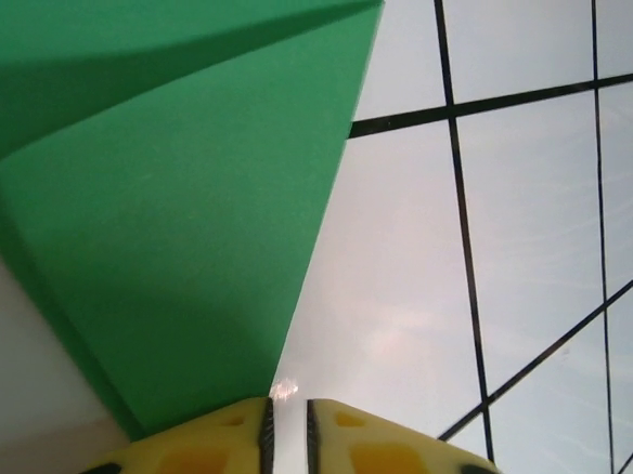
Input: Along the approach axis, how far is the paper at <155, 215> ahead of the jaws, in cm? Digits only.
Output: 0.6
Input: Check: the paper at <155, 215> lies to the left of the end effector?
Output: yep
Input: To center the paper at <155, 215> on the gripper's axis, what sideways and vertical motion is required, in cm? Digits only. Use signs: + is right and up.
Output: [-2.5, 4.5]
